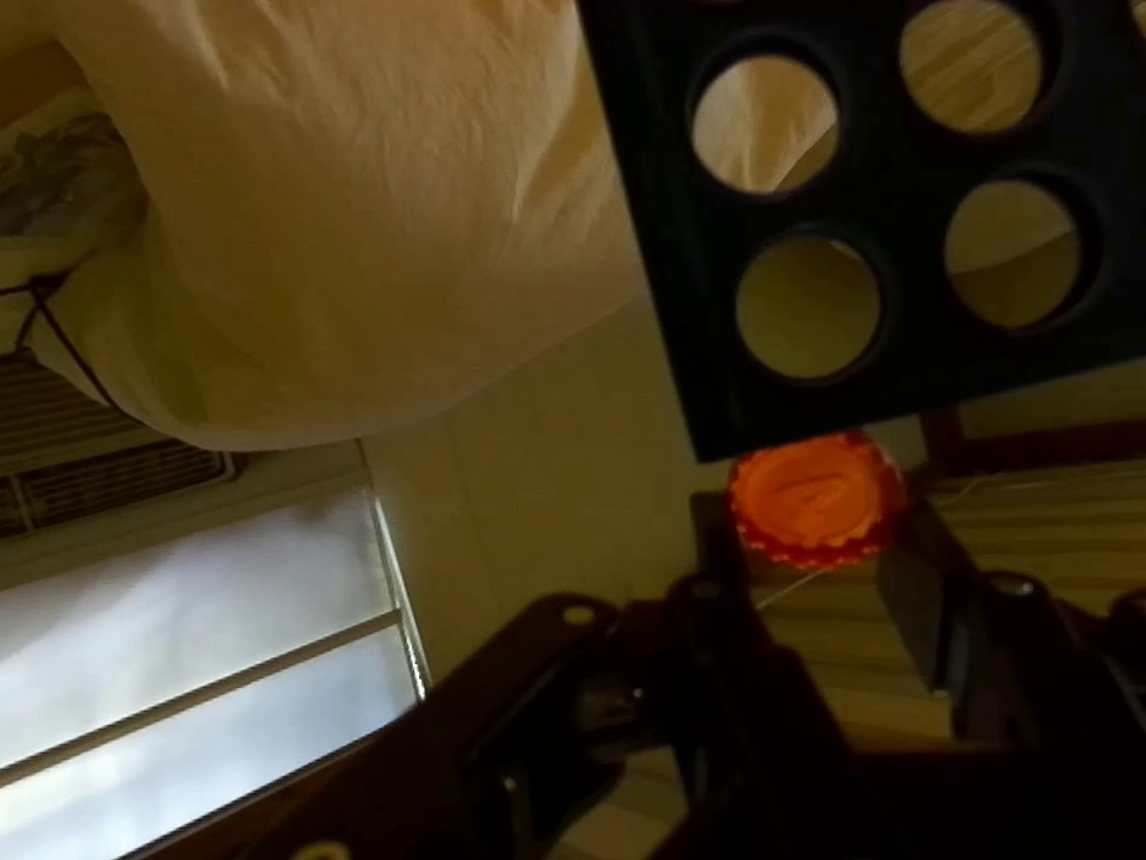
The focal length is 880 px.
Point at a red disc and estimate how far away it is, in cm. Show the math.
Position in the image: (813, 501)
Opposite edges: (805, 441), (834, 569)
Size in the image = √((834 − 805)² + (569 − 441)²) = 131 px
True size ≈ 2.3 cm
Depth = focal length × true size / size in the image = 880 × 2.3 / 131 = 15.5 cm
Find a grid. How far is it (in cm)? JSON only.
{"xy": [903, 363], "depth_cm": 15.5}
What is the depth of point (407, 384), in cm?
51.6
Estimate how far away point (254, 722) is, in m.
1.171
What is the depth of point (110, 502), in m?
1.090
